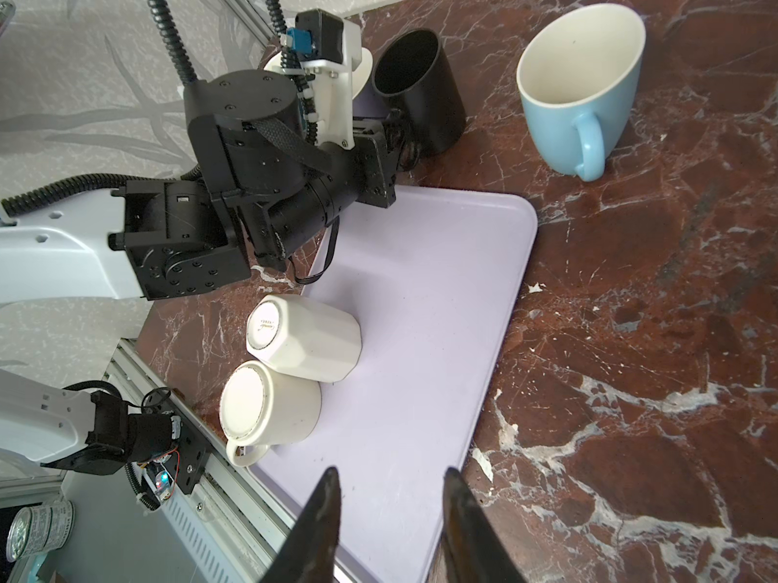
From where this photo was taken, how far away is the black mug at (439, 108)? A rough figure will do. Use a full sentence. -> The black mug at (439, 108) is at a depth of 36 centimeters.
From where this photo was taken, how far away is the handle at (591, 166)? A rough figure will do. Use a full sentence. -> The handle at (591, 166) is at a depth of 24 centimeters.
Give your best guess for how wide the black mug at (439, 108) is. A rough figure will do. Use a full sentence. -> To grasp the black mug at (439, 108), the gripper must open about 7 centimeters.
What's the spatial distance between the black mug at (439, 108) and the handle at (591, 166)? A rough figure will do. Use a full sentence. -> The real-world distance between the black mug at (439, 108) and the handle at (591, 166) is approximately 18 centimeters.
